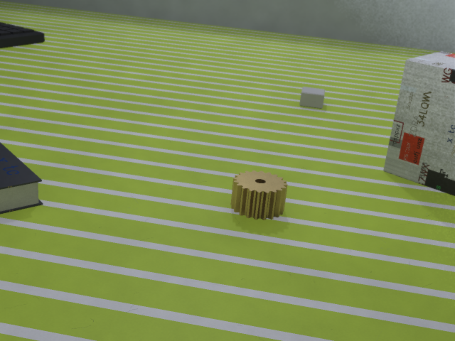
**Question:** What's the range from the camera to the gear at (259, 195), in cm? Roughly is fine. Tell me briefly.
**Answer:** Maybe 36 cm.

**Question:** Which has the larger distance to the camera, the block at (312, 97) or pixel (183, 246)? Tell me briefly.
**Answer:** That would be the block at (312, 97).

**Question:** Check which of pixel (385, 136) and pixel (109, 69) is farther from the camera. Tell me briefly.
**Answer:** My answer is pixel (109, 69).

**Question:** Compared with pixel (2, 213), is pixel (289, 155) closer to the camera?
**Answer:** no

